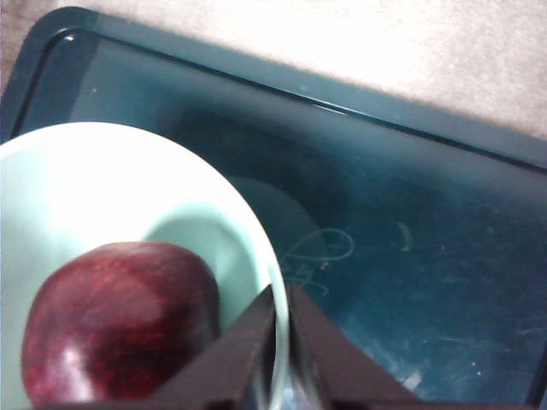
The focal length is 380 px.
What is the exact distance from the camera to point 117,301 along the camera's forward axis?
4.06 inches

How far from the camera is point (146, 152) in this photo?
0.12m

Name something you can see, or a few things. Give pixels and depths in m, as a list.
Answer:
- dark tray [410,248]: 0.146 m
- plum [120,320]: 0.102 m

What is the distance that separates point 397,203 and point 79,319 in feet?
0.37

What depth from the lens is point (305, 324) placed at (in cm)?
9.3

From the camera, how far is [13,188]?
0.401 ft

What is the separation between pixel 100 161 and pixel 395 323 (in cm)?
11.8

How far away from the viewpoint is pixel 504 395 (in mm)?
135

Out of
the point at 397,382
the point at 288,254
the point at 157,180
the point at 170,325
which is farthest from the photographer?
the point at 288,254

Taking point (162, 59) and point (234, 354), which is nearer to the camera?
point (234, 354)

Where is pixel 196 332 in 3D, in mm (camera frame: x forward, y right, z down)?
(112, -24, 38)

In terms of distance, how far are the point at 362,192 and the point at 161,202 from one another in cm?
7.6

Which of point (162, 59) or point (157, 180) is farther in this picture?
point (162, 59)

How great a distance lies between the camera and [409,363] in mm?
143

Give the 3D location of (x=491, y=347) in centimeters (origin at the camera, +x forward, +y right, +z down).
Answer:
(13.8, 7.5, 5.1)

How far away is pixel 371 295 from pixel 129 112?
131mm

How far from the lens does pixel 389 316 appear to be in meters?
0.14

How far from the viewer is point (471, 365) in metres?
0.14
